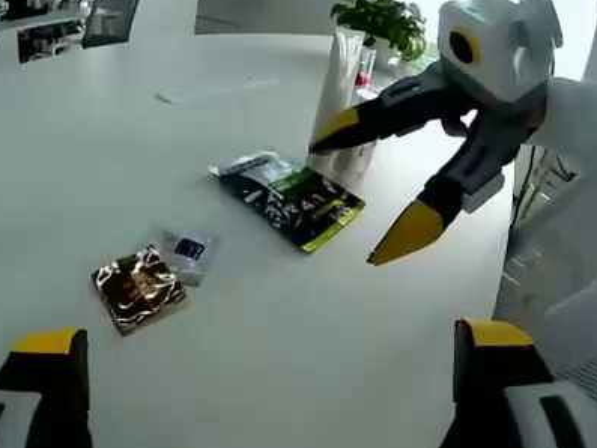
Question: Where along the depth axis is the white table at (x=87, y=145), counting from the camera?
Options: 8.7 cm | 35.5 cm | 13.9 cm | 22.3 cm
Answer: 35.5 cm

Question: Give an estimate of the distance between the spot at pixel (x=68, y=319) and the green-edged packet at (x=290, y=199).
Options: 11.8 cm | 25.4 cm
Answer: 25.4 cm

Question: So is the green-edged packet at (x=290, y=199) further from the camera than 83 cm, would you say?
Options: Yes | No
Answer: No

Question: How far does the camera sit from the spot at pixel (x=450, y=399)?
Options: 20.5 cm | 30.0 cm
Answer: 20.5 cm

